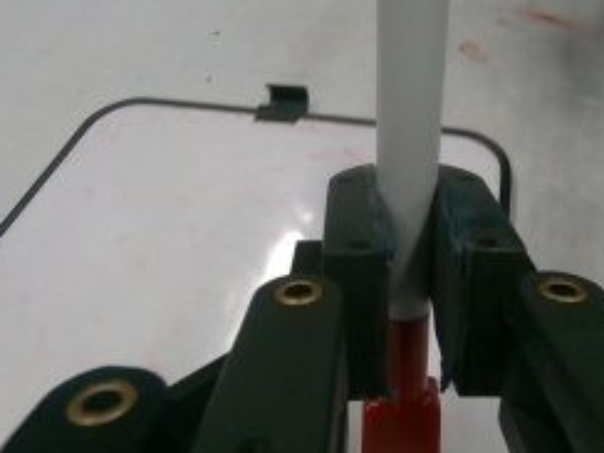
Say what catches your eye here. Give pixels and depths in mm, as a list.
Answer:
- white marker (409, 110): 74 mm

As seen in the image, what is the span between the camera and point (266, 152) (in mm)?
197

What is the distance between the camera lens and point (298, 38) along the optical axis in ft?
0.825

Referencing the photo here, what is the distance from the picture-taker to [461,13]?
0.249m

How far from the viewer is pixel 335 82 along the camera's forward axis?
225 mm

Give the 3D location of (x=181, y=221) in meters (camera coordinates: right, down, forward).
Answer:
(-0.038, -0.001, 0.181)

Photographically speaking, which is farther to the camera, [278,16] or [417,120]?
[278,16]

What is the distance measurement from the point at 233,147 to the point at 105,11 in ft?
0.454

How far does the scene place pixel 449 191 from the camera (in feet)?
0.267

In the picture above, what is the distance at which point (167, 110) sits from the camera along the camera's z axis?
0.729ft

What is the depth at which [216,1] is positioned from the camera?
28.3 centimetres

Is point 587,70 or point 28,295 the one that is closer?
point 28,295

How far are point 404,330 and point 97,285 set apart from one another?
4.32 inches

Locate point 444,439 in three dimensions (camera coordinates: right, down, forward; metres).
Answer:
(0.034, 0.051, 0.123)

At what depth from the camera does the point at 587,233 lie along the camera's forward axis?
0.518 feet

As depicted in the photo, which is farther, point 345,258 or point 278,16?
point 278,16

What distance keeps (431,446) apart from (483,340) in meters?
0.040

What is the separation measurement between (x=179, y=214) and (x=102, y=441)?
13.5cm
